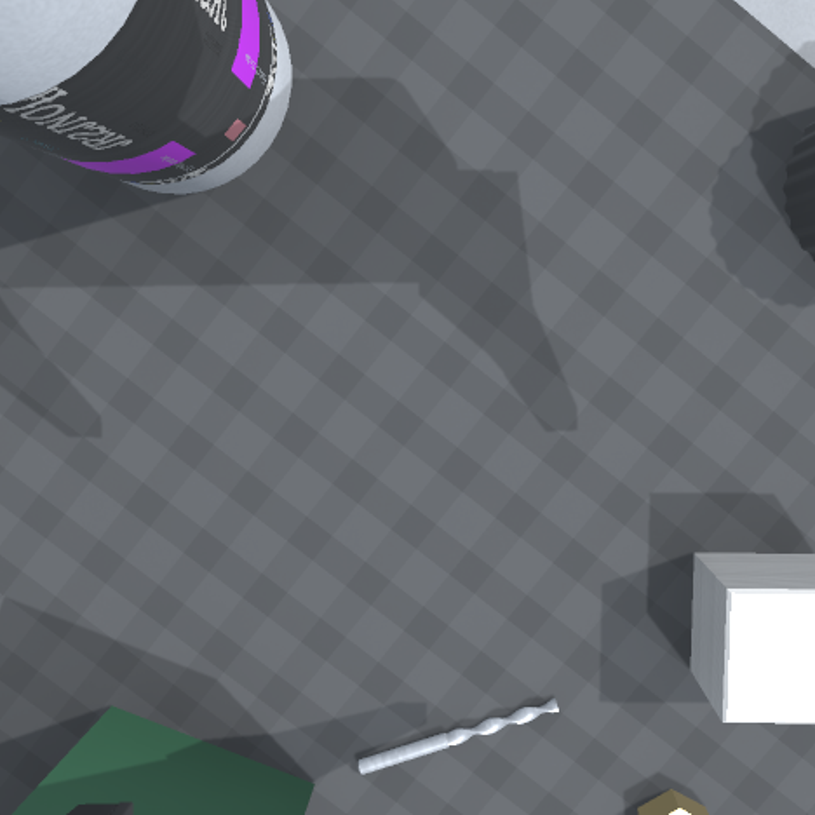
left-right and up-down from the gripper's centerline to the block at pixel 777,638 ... right: 5.9 centimetres, then up: 0.5 centimetres
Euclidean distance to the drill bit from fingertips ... 8.6 centimetres
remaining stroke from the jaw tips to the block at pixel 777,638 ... 5.6 centimetres
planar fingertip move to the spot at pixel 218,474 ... left: 6.0 centimetres, then up: 3.4 centimetres
